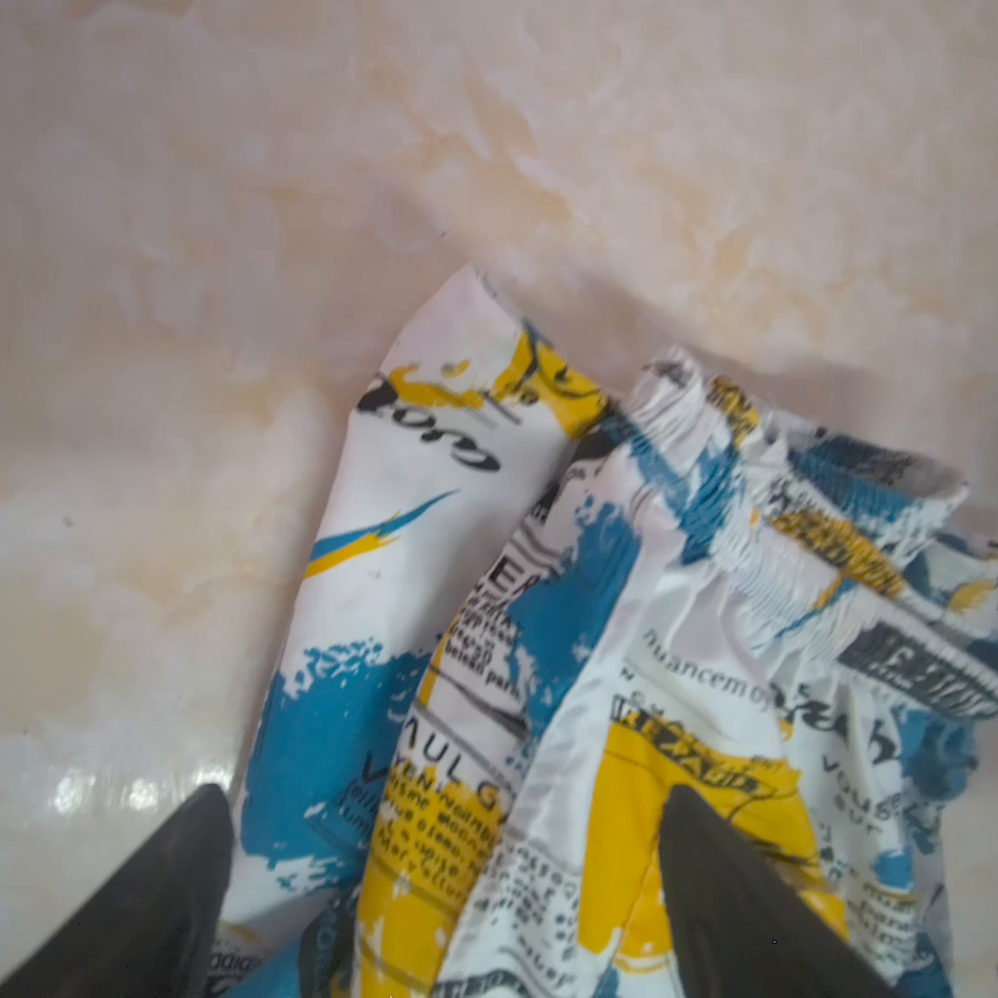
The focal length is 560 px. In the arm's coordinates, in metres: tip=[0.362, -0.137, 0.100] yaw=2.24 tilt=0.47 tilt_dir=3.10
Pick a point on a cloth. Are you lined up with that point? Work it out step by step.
Cloth: pixel (569, 605)
Where the gripper would land: (361, 662)
Error right in the image ≈ 0.048 m
Error up in the image ≈ 0.019 m
Image right, in the arm's axes = (cos(yaw), sin(yaw)) = (cos(2.24), sin(2.24)) = (-0.620, 0.784)
Image up, in the arm's axes = (-sin(yaw), cos(yaw)) = (-0.784, -0.620)
Move = error right * image right + error up * image up = 0.048 * (-0.620, 0.784) + 0.019 * (-0.784, -0.620) = (-0.045, 0.026) m
Goal = tip + move = (0.362, -0.137) + (-0.045, 0.026) = (0.317, -0.111) m
Distance to move = sqrt((-0.045)^2 + 0.026^2) = 0.052 m
Lined up (within 0.02 m)? 0.052 >= 0.02, so no
